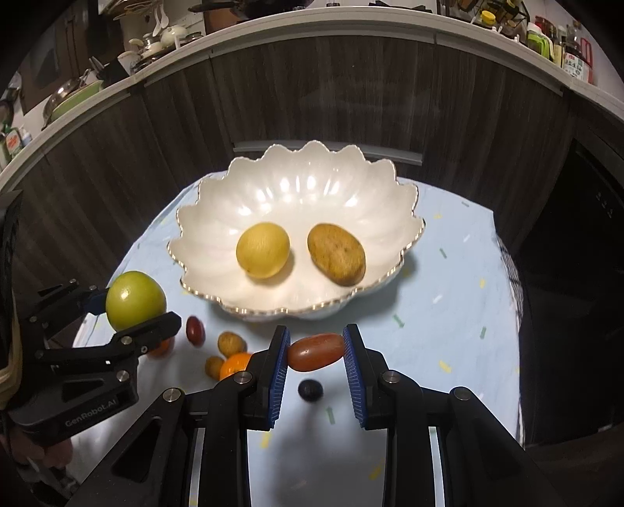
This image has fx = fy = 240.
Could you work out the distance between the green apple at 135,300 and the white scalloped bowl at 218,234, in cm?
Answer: 19.0 centimeters.
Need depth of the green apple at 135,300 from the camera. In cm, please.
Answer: 12.0 centimeters.
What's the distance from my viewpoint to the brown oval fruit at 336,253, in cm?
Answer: 23.5 centimeters.
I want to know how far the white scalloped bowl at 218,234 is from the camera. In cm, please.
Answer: 29.8 centimeters.
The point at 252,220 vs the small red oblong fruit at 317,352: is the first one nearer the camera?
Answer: Nope.
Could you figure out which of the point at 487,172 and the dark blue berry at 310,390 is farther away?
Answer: The point at 487,172.
